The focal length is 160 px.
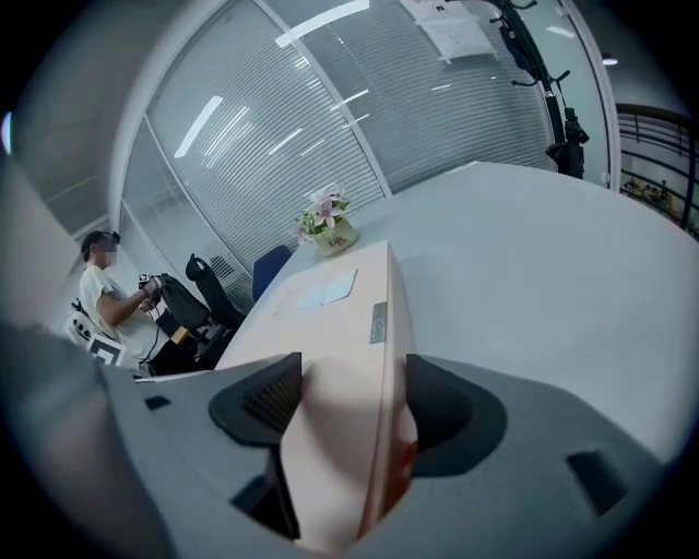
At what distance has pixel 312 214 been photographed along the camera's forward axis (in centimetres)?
38.9

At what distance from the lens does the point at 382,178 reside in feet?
2.22

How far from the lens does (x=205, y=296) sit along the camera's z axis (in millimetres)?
1049

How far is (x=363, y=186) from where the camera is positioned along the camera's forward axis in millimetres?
732

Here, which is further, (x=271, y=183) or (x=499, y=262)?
(x=271, y=183)

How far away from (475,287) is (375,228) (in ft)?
1.16

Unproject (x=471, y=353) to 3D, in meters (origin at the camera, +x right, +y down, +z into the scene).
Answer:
(0.118, 0.077, 0.130)

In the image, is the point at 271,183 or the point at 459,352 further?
the point at 271,183

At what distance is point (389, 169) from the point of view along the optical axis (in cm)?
66.9

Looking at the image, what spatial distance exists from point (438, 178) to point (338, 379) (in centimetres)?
78.9

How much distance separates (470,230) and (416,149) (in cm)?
59.2

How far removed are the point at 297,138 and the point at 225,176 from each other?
487 millimetres

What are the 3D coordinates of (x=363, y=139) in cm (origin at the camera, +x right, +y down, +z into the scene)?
(5.2, -58.0, 58.1)

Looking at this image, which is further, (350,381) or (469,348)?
(469,348)

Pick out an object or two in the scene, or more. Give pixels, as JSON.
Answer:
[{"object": "box", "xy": [339, 318]}]

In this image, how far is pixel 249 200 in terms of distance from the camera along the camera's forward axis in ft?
2.65

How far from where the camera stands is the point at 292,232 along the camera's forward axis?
907 mm

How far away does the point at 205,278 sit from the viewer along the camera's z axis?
0.96 metres
